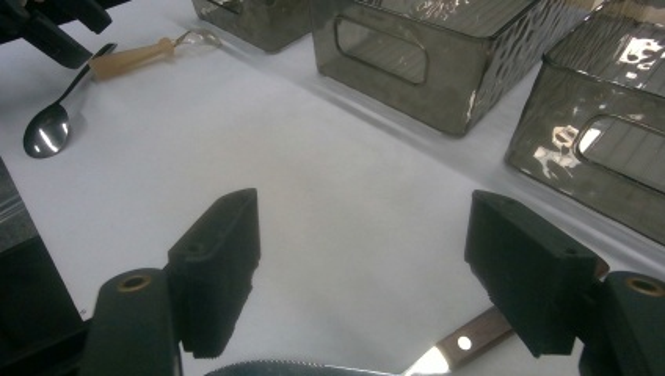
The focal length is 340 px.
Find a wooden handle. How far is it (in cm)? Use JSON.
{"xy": [112, 65], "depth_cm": 33.3}
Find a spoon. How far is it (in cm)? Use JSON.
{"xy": [47, 130], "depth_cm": 28.0}
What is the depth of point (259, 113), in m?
0.28
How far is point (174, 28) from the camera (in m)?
0.40
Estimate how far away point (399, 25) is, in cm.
21.7
